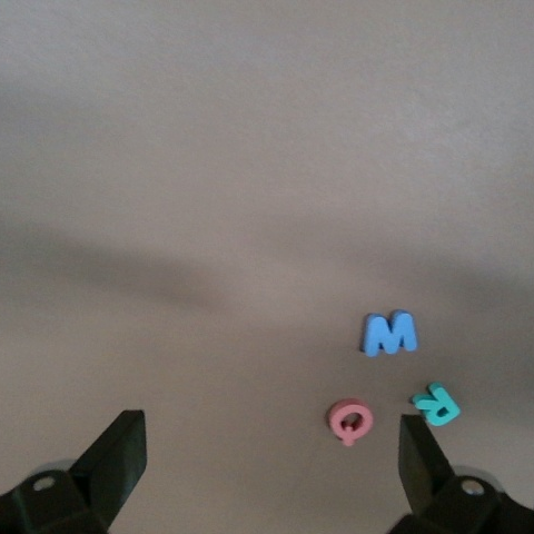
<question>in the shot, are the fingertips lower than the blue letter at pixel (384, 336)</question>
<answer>yes</answer>
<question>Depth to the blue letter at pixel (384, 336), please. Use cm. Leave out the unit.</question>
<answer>31.1</answer>
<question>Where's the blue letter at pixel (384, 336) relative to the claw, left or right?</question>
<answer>right</answer>
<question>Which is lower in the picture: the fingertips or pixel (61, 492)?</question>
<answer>pixel (61, 492)</answer>
